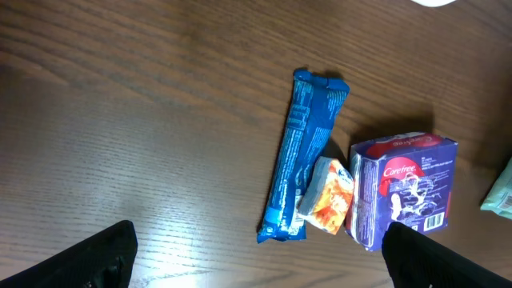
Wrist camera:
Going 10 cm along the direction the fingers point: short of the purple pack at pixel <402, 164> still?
yes
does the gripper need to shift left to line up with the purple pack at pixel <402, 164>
no
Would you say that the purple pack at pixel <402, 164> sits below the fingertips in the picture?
no
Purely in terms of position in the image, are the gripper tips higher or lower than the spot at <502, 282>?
higher
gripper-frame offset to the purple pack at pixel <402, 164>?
right: 15.7 cm, down: 7.0 cm and forward: 17.1 cm
